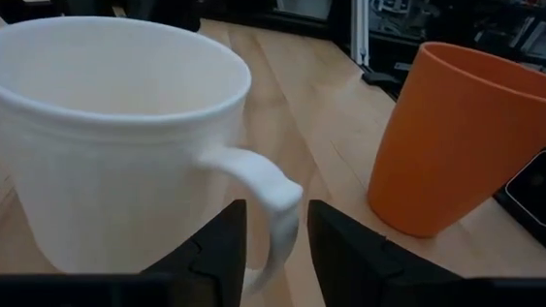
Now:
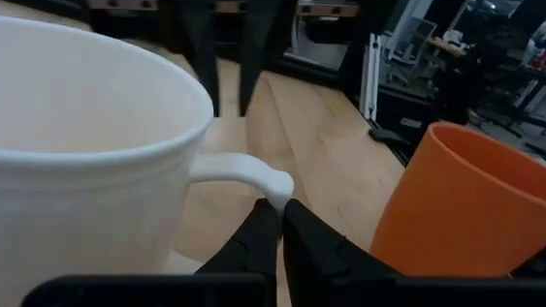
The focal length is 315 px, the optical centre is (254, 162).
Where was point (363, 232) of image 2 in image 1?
[362, 169]
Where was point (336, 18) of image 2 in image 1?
out of view
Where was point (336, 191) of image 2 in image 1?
[332, 133]
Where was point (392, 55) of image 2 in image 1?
[382, 6]
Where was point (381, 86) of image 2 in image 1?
[372, 31]
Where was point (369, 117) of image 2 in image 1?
[362, 63]
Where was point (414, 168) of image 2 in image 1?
[408, 88]
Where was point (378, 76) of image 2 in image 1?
[368, 21]
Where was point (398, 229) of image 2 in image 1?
[396, 153]
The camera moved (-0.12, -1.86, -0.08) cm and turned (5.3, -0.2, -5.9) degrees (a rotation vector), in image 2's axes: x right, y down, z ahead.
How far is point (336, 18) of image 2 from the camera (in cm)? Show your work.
Match in image 1: out of view, so can't triangulate
Estimated depth ≈ 21.4 cm
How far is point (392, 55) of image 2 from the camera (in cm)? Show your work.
Match in image 1: (382, 6)
Lens distortion: small
With the camera's turn undone = (382, 6) rotated by (-5.3, 0.2, 5.9) degrees = (392, 54)
Shift in y = 54 − 55 = -1 px, too small to triangulate
Estimated depth ≈ 405.6 cm
